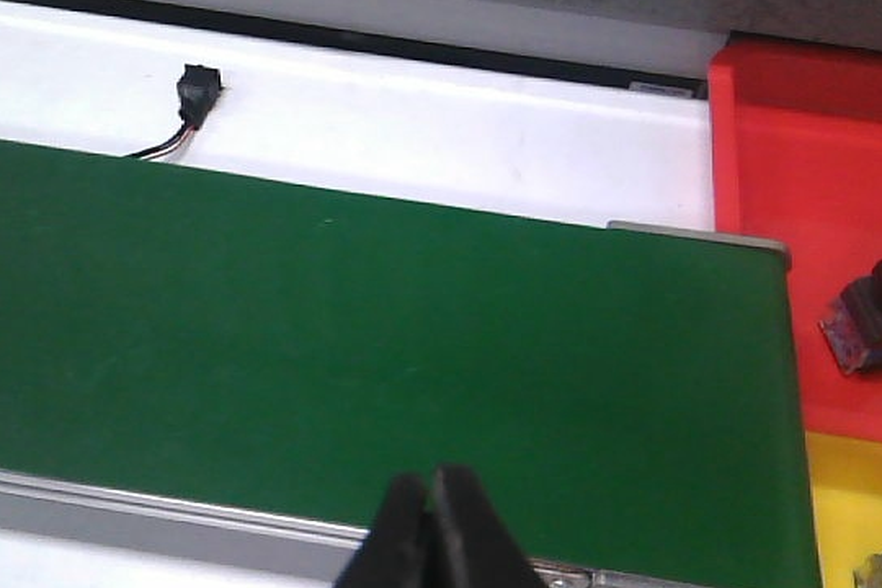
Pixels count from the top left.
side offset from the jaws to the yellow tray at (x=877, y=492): Right by 19.3 centimetres.
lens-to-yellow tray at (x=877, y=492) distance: 35.4 centimetres.
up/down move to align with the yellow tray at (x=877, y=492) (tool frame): Down by 12.6 centimetres.
